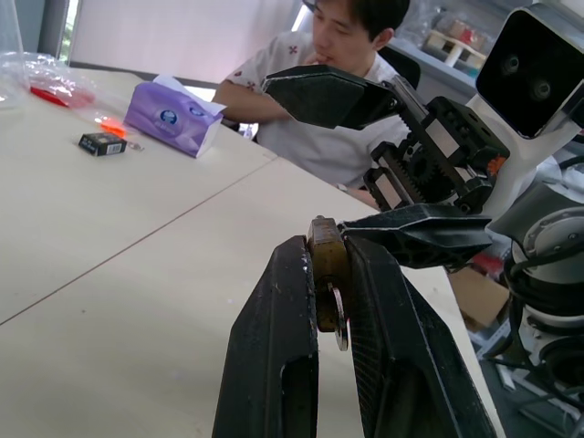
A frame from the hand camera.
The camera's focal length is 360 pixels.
Find the depth of the brass padlock seen at (326,261). Answer: The depth is 9.2 centimeters.
I'd like to know the distance between the person seen at (299,142) and the brass padlock seen at (326,261). Answer: Estimated: 86.9 centimeters.
Compute the depth of the spot at (91,119) in camera coordinates. Answer: Looks like 48.3 centimeters.
Where along the depth axis is the person seen at (299,142), counting from the camera? Answer: Approximately 93.3 centimeters.
Which has the lower depth value, the spot at (469,168) or the spot at (243,99)? Answer: The spot at (469,168), it seems.
Has the spot at (70,294) got more than 17 centimeters of space between it and the camera? True or false? Answer: true
